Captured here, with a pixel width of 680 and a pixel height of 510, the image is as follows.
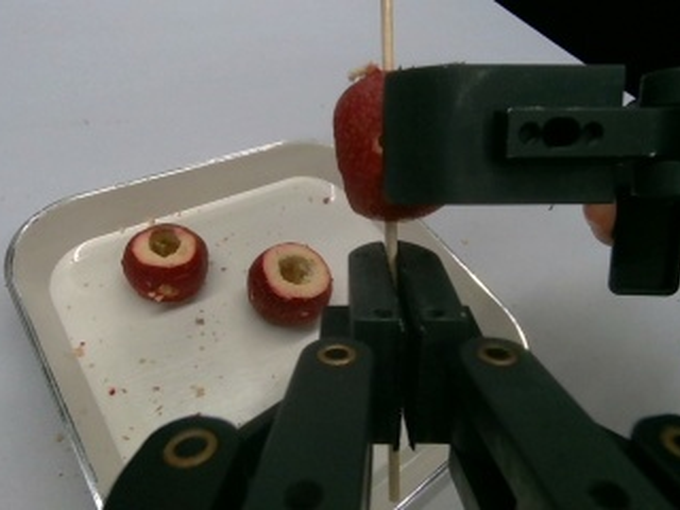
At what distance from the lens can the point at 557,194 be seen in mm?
79

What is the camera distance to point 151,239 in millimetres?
166

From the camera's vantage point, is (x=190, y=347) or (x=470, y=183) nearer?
(x=470, y=183)

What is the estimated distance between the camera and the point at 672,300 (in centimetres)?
24.3

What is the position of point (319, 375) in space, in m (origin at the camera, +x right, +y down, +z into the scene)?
(-0.003, 0.017, 0.065)

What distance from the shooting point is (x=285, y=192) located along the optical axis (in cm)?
22.1

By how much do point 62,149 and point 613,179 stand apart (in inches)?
8.65

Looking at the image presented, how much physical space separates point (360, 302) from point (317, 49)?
0.290 m

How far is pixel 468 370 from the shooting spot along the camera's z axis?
6.6 cm

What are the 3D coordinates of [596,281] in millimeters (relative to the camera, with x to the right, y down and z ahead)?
(134, 14, 239)

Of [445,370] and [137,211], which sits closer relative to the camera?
[445,370]

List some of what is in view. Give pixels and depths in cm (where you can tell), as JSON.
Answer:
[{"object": "shallow metal tray", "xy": [28, 226], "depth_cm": 15.8}, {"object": "thin wooden skewer", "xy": [385, 43]}]

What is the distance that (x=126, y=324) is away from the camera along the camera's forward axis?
16.1 centimetres

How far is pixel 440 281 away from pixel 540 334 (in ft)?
0.477

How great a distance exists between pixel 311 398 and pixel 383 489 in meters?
0.103

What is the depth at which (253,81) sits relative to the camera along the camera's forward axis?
281mm

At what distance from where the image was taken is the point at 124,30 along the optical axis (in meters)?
0.282

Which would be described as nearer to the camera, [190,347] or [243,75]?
[190,347]
